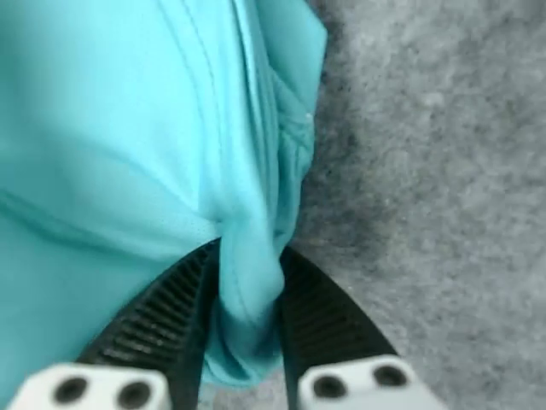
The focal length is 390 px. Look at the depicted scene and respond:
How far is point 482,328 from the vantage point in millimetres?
112

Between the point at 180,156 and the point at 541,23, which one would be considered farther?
the point at 180,156

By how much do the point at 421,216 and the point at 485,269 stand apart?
0.075 feet

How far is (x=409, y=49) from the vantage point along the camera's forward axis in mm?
96

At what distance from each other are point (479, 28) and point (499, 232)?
0.05 metres

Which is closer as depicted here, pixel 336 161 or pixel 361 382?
pixel 361 382

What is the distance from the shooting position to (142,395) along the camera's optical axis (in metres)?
0.07

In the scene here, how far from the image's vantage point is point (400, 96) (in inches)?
3.91

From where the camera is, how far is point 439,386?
12.0cm

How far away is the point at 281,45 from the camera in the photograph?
0.328 ft

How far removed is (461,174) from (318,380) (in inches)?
2.50

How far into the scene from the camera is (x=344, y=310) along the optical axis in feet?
0.32

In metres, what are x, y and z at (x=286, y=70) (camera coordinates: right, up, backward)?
(0.005, 0.034, -0.102)

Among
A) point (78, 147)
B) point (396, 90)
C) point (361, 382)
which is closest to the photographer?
point (361, 382)

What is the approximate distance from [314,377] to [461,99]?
0.07 m

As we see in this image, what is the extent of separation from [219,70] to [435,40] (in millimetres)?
54

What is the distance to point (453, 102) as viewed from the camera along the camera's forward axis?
0.10 m

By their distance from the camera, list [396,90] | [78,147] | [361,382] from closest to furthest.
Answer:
1. [361,382]
2. [396,90]
3. [78,147]

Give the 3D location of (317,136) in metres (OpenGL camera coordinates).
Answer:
(0.014, 0.017, -0.107)

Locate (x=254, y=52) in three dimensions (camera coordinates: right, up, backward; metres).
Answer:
(-0.003, 0.037, -0.098)

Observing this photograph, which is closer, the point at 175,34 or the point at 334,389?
the point at 334,389

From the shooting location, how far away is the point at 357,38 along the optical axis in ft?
0.32
